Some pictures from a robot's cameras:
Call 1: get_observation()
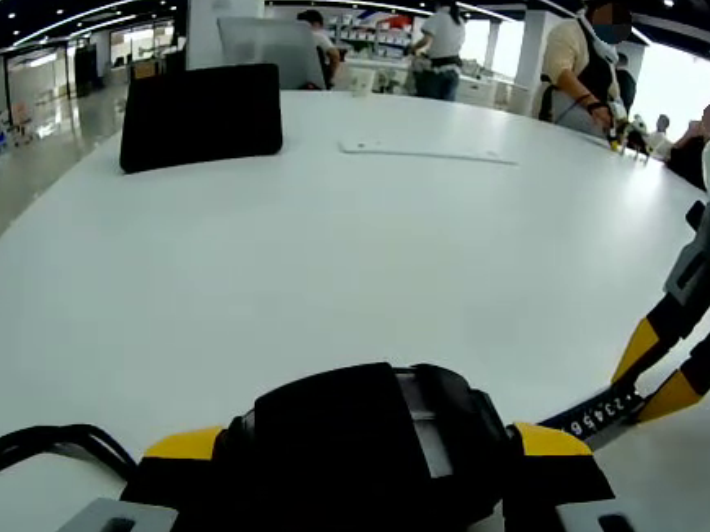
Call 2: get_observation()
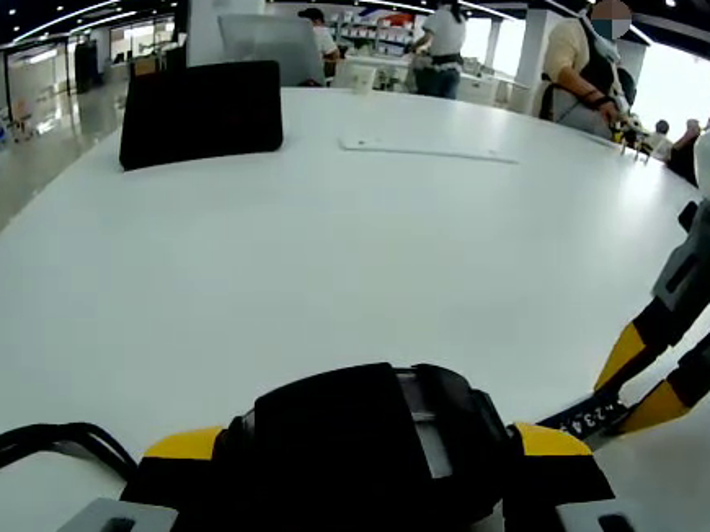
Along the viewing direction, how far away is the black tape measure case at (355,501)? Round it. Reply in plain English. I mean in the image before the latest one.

Looks like 6 centimeters.

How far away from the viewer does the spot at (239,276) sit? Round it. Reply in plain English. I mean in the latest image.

The camera is 23 centimeters from the spot at (239,276).

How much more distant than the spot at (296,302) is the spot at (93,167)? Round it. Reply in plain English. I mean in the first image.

I'd say 19 centimeters.

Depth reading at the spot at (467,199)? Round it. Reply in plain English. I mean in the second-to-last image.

That's 38 centimeters.

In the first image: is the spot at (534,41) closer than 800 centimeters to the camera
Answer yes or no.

Yes

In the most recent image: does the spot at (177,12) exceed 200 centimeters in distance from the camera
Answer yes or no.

Yes

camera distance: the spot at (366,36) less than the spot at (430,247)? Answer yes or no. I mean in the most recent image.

No

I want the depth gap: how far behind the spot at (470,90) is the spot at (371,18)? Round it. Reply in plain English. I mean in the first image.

The spot at (371,18) is farther by 186 centimeters.

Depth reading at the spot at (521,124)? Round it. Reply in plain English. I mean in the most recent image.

I'd say 89 centimeters.

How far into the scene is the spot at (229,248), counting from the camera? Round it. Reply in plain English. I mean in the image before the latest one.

Somewhere near 26 centimeters.

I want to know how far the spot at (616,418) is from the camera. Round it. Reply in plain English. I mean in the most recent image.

Depth: 14 centimeters.

